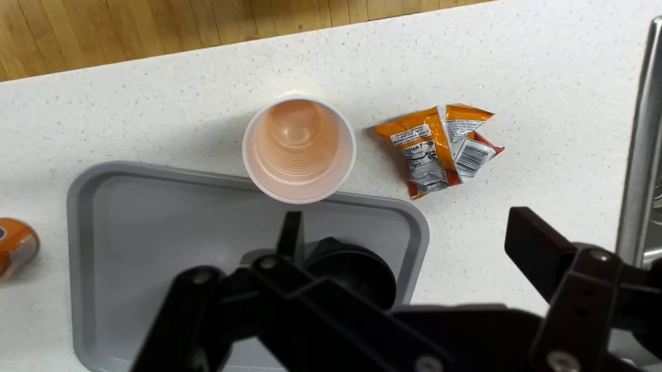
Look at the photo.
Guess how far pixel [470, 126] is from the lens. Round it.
I'd estimate 0.38 m.

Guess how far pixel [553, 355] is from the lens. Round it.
I'd estimate 0.07 m.

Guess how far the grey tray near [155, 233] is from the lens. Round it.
I'd estimate 0.44 m.

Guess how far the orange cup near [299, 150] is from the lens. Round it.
I'd estimate 0.42 m.

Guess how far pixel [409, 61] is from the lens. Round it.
I'd estimate 0.41 m.

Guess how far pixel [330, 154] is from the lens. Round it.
I'd estimate 0.37 m.

